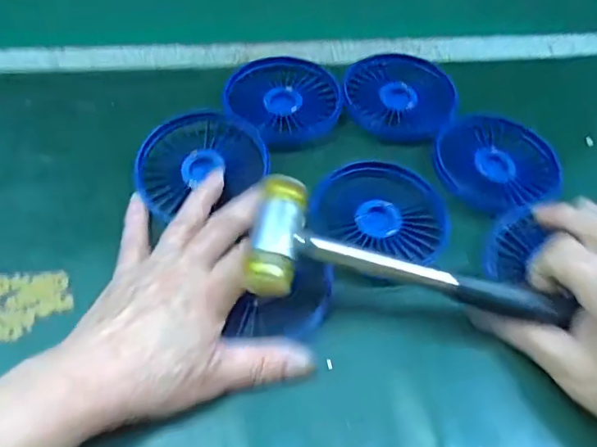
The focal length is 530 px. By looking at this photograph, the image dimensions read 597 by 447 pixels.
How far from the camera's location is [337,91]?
1.332 ft

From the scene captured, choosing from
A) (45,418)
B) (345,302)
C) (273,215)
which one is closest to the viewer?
(45,418)

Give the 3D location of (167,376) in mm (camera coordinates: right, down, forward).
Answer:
(-63, 74, 257)

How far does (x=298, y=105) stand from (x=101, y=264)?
18.1 centimetres

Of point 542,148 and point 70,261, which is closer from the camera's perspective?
point 70,261

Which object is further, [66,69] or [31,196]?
[66,69]

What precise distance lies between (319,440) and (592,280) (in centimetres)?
16.3

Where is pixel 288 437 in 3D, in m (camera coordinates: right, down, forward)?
(-0.005, 0.112, 0.279)

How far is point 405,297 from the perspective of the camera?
32.0 cm

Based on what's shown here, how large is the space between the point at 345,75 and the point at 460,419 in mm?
259

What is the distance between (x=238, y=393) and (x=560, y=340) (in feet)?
0.567

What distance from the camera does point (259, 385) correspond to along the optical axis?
288 mm

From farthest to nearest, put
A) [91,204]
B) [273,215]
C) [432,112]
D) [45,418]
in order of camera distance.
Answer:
[432,112] > [91,204] > [273,215] > [45,418]

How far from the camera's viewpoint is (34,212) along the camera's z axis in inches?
13.63

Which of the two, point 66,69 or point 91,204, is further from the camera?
point 66,69

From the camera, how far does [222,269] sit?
0.296 meters

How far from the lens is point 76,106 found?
0.396 metres

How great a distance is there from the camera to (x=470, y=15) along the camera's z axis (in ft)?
2.258

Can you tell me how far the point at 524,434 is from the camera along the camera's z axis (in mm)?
288

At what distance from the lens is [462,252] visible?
0.335 m

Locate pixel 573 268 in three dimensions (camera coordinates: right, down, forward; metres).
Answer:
(0.144, 0.023, 0.279)

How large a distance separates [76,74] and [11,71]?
5.1 centimetres

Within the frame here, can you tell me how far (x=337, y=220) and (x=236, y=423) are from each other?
0.137m
